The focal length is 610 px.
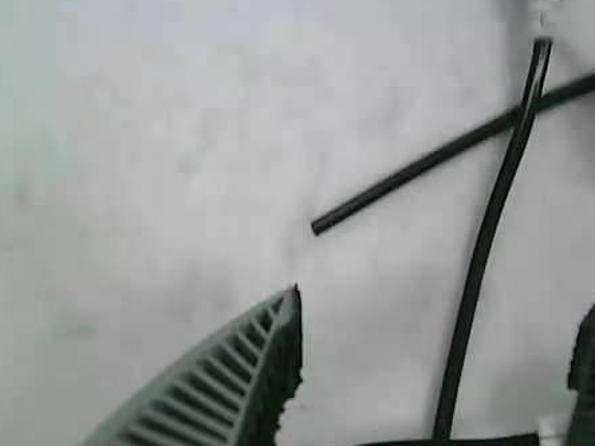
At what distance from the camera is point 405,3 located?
0.577 feet

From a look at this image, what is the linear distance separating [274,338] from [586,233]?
92mm

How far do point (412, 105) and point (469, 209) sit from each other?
3.4cm

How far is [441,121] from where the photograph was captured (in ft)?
0.54

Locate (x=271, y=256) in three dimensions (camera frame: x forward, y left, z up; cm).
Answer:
(16.5, 0.7, -0.9)

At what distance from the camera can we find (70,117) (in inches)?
7.28

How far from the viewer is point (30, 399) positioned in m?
0.17

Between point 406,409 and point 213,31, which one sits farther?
point 213,31

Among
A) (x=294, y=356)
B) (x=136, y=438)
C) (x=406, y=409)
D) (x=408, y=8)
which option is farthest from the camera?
(x=408, y=8)

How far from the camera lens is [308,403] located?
0.507ft

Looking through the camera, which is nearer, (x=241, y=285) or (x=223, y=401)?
(x=223, y=401)

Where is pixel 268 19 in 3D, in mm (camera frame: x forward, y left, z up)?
(182, 9, 62)

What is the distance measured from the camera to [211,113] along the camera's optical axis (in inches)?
7.01

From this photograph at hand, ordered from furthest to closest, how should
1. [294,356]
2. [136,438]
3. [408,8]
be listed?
[408,8], [294,356], [136,438]

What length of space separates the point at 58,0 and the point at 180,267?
0.323 ft

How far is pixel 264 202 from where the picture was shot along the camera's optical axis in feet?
0.55

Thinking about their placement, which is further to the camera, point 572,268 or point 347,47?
point 347,47

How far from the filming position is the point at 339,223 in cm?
16.2

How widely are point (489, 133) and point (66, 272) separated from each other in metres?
0.12

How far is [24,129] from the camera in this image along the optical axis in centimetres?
18.7

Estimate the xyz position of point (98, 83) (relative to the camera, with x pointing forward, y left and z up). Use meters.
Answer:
(0.186, 0.060, 0.042)

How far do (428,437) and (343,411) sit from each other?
0.069 feet
